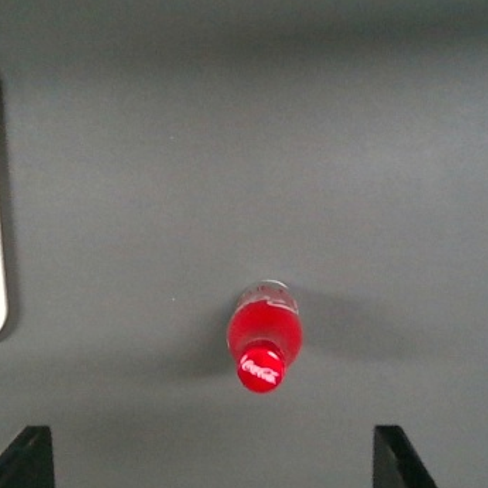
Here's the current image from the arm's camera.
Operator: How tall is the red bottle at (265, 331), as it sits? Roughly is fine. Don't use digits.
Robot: Nineteen centimetres.
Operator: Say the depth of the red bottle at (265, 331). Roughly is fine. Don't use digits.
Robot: Thirty-two centimetres.
